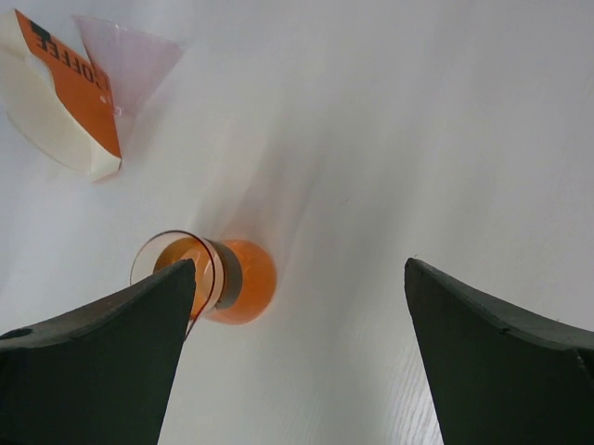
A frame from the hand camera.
Compute the distance from the fingertips to the orange label at column 82, row 93.
43 centimetres

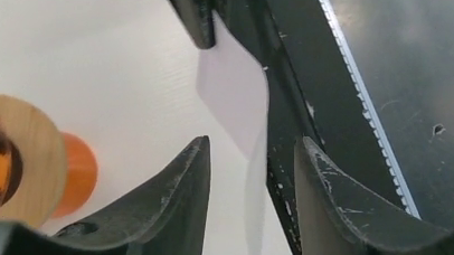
Compute the distance from the fingertips to the thin coffee filter at column 230, row 91.
5 centimetres

